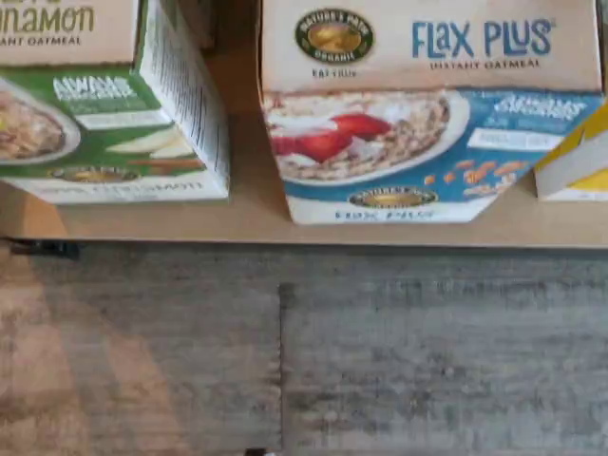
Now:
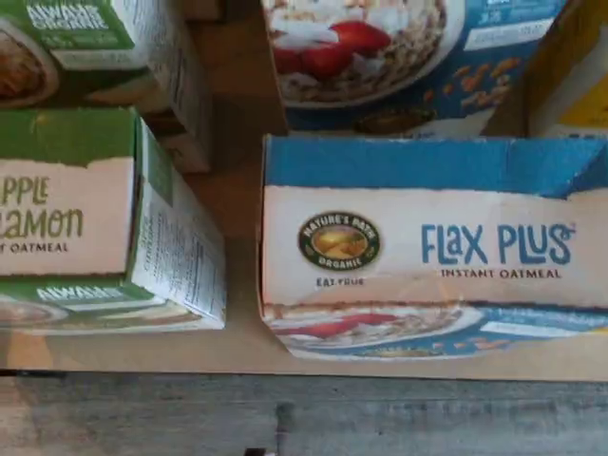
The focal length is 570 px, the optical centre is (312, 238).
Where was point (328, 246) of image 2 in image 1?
[323, 41]
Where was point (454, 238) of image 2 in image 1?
[443, 34]
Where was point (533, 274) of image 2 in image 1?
[515, 64]
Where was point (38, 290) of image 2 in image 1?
[54, 81]
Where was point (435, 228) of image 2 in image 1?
[425, 25]
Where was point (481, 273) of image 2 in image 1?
[467, 65]
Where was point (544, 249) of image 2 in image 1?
[527, 42]
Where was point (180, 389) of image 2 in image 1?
[187, 270]
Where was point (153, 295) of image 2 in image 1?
[160, 106]
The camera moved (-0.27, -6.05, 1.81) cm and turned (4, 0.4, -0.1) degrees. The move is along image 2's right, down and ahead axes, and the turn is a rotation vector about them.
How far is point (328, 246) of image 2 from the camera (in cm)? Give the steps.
Same point in image 1: (323, 41)
Lens distortion: small
With the camera's turn undone = (323, 41) rotated by (-4, -0.4, 0.1) degrees = (319, 85)
Disparity in y = 85 - 246 = -161 px
Pixels from centre = 85 - 238 = -153 px
Depth = (focal length · move down - pixels from centre · move ahead) / disparity = (570 · (-6.05) - (-153) · 1.81) / (-161) = (-3448.5 - (-276.93)) / (-161) = -3171.57 / (-161) = 19.7 cm
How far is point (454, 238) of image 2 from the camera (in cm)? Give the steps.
Same point in image 1: (443, 34)
Lens distortion: small
With the camera's turn undone = (443, 34) rotated by (-4, -0.4, 0.1) degrees = (436, 78)
Disparity in y = 78 - 238 = -160 px
Pixels from centre = 78 - 238 = -160 px
Depth = (focal length · move down - pixels from centre · move ahead) / disparity = (570 · (-6.05) - (-160) · 1.81) / (-160) = (-3448.5 - (-289.6)) / (-160) = -3158.9 / (-160) = 19.7 cm
